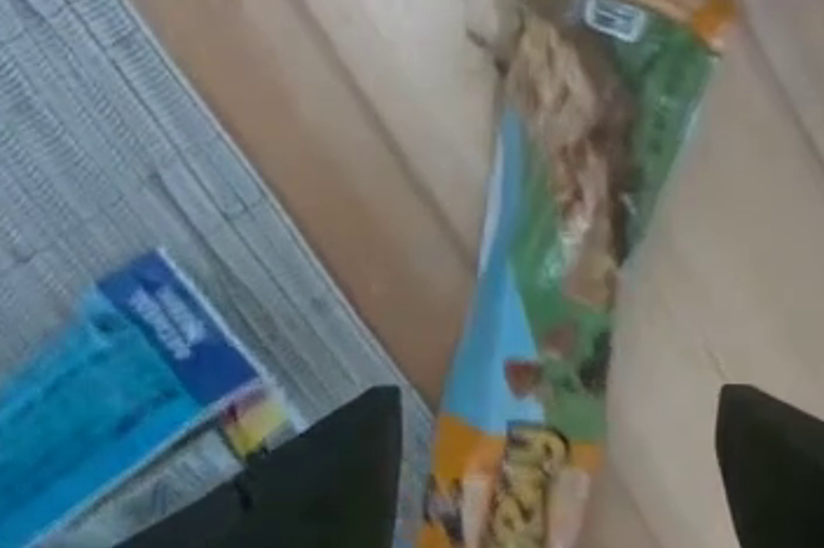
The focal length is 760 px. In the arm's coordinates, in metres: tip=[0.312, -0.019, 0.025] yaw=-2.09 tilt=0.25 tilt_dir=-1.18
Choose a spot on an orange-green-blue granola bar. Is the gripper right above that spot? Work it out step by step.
Orange-green-blue granola bar: at (558, 305)
Going straight down, the gripper lands at: (522, 362)
Offset right in the picture ≈ 0.006 m
Offset up in the picture ≈ 0.010 m
Picture right, in the arm's axes = (cos(yaw), sin(yaw)) = (cos(-2.09), sin(-2.09)) = (-0.496, -0.868)
Picture up, in the arm's axes = (-sin(yaw), cos(yaw)) = (0.868, -0.496)
Move = offset right * picture right + offset up * picture up = 0.006 * (-0.496, -0.868) + 0.010 * (0.868, -0.496) = (0.006, -0.010) m
Target = tip + move = (0.312, -0.019) + (0.006, -0.010) = (0.318, -0.029) m
Length of the move = sqrt(0.006^2 + (-0.010)^2) = 0.012 m
Lined up (within 0.02 m)? 0.012 < 0.02, so yes
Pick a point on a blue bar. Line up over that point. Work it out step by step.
Blue bar: at (90, 422)
Going straight down, the gripper lands at: (522, 362)
Offset right in the picture ≈ -0.074 m
Offset up in the picture ≈ -0.006 m
Picture right, in the arm's axes = (cos(yaw), sin(yaw)) = (cos(-2.09), sin(-2.09)) = (-0.496, -0.868)
Picture up, in the arm's axes = (-sin(yaw), cos(yaw)) = (0.868, -0.496)
Move = offset right * picture right + offset up * picture up = -0.074 * (-0.496, -0.868) + (-0.006) * (0.868, -0.496) = (0.031, 0.067) m
Target = tip + move = (0.312, -0.019) + (0.031, 0.067) = (0.343, 0.048) m
Length of the move = sqrt(0.031^2 + 0.067^2) = 0.074 m
Lined up to begin with (within 0.02 m)? 0.074 >= 0.02, so no
